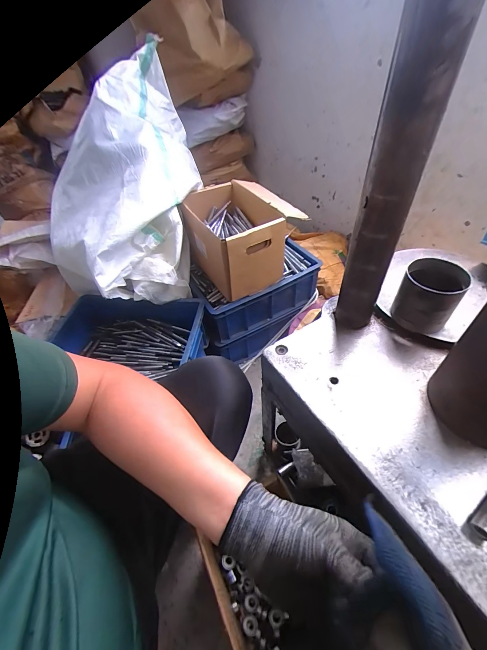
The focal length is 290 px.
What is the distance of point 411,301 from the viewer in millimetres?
457

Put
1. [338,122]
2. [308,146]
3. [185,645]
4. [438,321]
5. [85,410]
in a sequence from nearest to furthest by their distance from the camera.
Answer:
1. [85,410]
2. [438,321]
3. [185,645]
4. [338,122]
5. [308,146]

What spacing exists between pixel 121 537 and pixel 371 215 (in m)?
0.528

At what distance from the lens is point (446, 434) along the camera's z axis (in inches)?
15.36

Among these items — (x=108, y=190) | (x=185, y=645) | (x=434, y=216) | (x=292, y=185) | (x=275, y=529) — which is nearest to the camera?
(x=275, y=529)

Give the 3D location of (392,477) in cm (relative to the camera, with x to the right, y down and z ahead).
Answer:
(18.6, 19.1, 36.2)

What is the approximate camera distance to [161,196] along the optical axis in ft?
2.553

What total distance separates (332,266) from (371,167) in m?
0.742

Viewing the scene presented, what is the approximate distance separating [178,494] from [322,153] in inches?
48.81

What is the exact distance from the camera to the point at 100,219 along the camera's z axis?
2.307ft

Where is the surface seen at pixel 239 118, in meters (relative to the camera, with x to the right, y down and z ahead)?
(-0.017, -0.913, 1.286)

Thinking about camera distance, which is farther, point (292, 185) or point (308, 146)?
point (292, 185)

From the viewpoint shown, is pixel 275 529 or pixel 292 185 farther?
pixel 292 185

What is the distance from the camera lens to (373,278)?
447 mm

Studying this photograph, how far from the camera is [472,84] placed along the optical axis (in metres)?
0.677

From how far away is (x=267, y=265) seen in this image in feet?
2.617

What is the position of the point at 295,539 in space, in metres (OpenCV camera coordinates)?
(0.045, 0.186, 0.252)

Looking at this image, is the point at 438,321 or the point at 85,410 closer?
the point at 85,410

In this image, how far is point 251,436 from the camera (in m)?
0.844

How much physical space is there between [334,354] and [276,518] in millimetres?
285

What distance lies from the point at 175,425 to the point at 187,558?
0.527m

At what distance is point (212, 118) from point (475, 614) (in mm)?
1479

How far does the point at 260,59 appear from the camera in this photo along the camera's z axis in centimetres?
115.4
